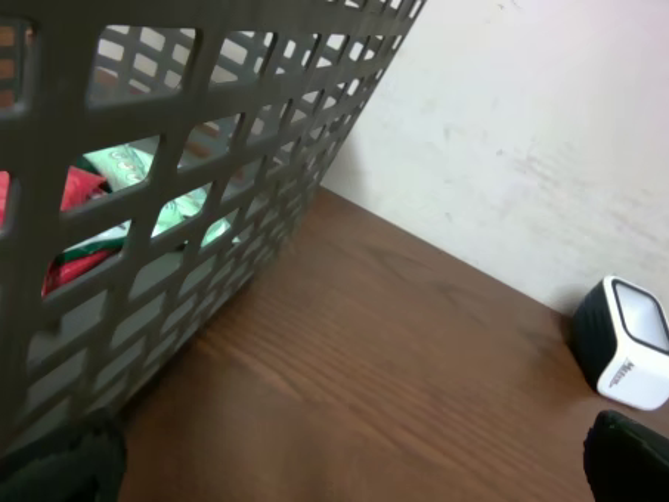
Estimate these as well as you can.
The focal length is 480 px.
If you stood in front of the camera, facing it, which way, right or left, would you turn your head to look straight at the basket at pixel (55,81)? Right
To spot the basket at pixel (55,81) near the end of an edge-to-edge sweep of the photo, should the sweep begin at the left or right edge? Right
To reach the white barcode scanner at pixel (622,346) from the image centre, should the gripper move away from or towards the image's left edge? Away from
